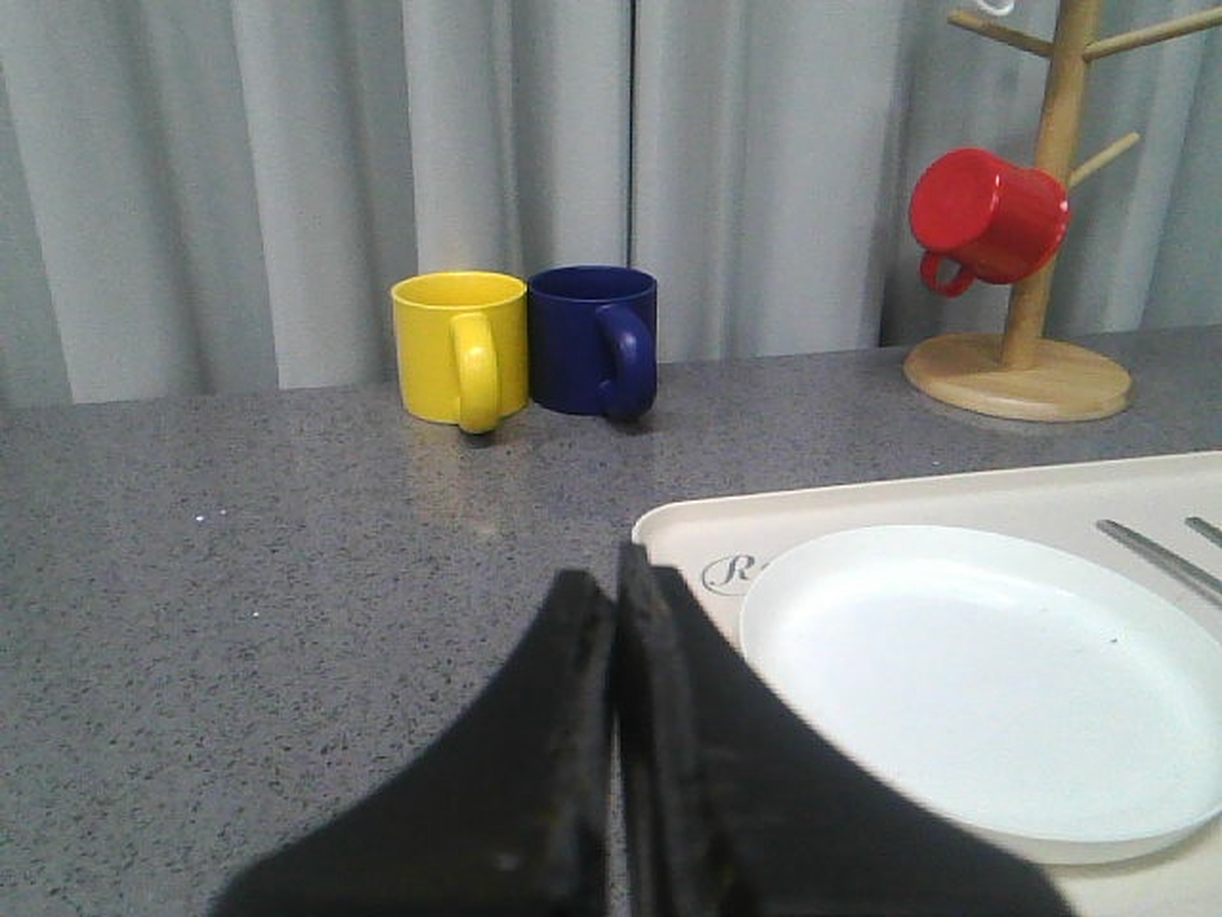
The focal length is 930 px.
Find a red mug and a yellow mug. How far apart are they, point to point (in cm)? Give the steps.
Red mug: pixel (986, 214), depth ≈ 55.3 cm
Yellow mug: pixel (461, 319), depth ≈ 57.8 cm
Gap in the image plane ≈ 31.9 cm
Depth gap = 57.8 − 55.3 = 2.5 cm
Total distance = √(gap in the image plane² + depth gap²) = √(31.9² + 2.5²) = 32.0 cm
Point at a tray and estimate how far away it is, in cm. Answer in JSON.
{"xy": [722, 539], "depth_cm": 47.7}
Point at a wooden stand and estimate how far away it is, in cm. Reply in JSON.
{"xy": [1016, 373], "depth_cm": 66.0}
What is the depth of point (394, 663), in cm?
39.0
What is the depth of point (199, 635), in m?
0.41
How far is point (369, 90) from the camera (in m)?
0.64
